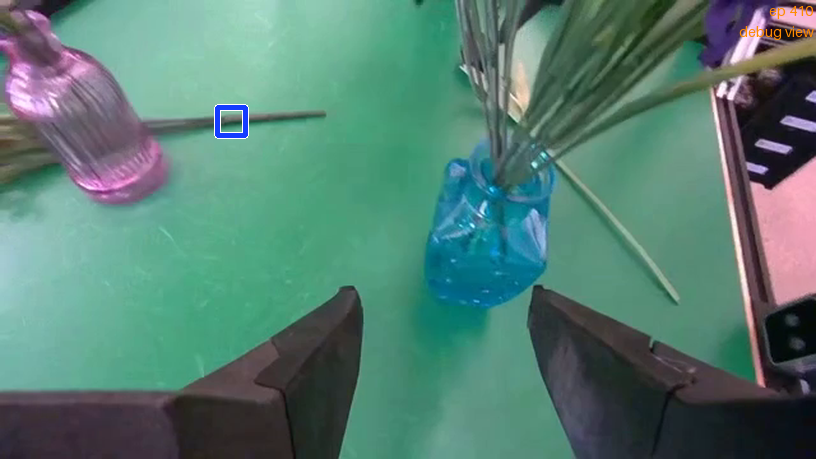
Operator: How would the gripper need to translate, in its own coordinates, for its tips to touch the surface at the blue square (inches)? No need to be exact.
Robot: 7 left, 1 up, 12 forward
